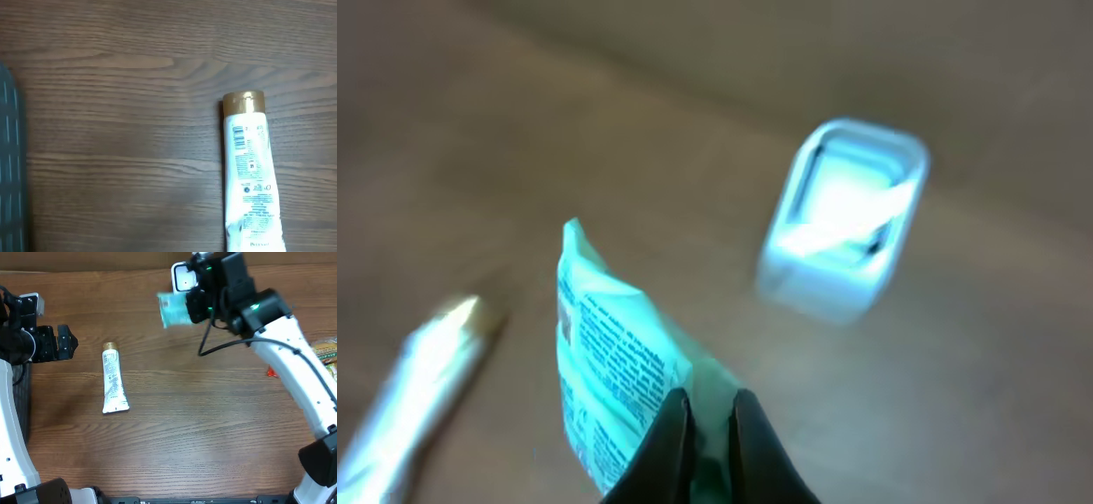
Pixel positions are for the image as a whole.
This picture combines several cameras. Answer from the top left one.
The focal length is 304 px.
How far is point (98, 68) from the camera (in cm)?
35.5
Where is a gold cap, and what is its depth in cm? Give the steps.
Position in the image: (245, 103)
Endpoints: (223, 105), (263, 100)
Size in pixels = sqrt((263 - 223)^2 + (105 - 100)^2) = 40 px
Physical size ≈ 4.5 cm
Depth = focal length * physical size / size in pixels = 304 * 4.5 / 40 = 34.2 cm
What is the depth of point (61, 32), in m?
0.351
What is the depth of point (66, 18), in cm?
35.2
